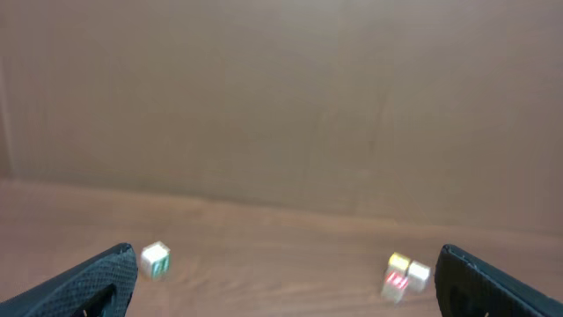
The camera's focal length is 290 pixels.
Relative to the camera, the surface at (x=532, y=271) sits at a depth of 60.4 centimeters.
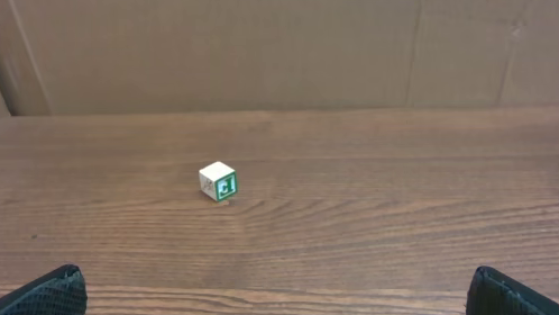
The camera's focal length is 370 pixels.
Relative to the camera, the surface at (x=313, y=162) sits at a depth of 46.7 centimeters.
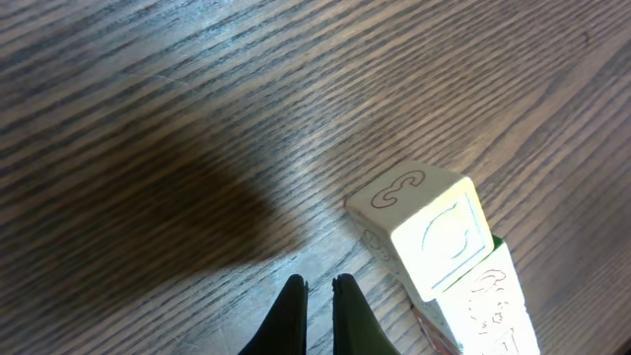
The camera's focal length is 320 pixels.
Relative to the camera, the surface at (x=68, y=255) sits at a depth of 8.8 centimeters.
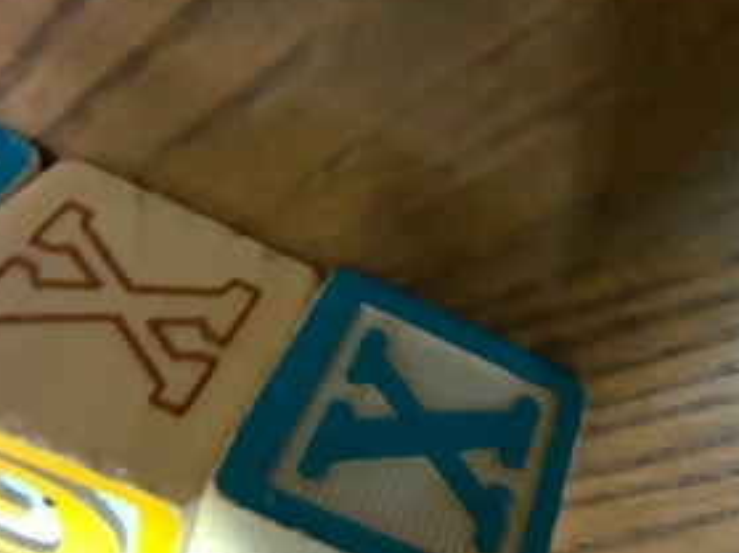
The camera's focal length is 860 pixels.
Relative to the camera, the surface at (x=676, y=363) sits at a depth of 8.4 centimeters.
